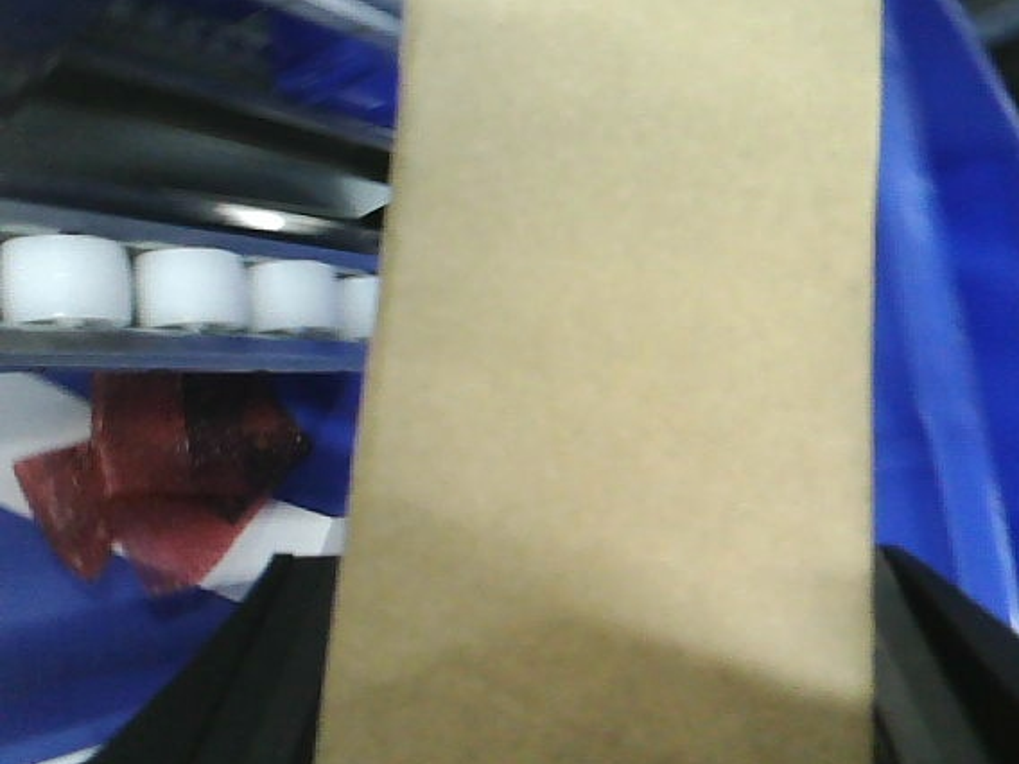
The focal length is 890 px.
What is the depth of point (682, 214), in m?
0.087
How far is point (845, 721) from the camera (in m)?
0.079
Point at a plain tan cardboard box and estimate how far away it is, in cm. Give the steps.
Position in the image: (603, 623)
Edge pixels: (370, 395), (867, 401)
Apparent span = sqrt((867 - 370)^2 + (401 - 395)^2) = 497 px
Real span ≈ 4.7 cm
Distance from the camera = focal length * real span / apparent span = 890 * 4.7 / 497 = 8.4 cm
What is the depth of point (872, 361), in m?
0.346
